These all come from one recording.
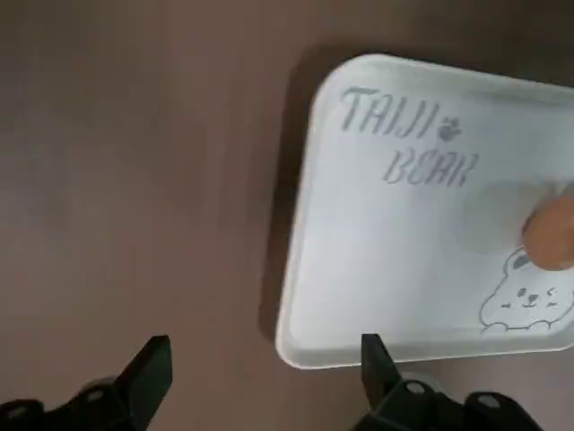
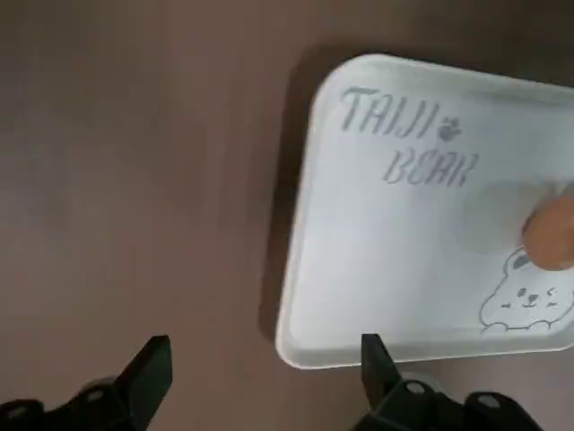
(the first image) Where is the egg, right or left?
right
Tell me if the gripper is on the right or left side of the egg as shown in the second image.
left
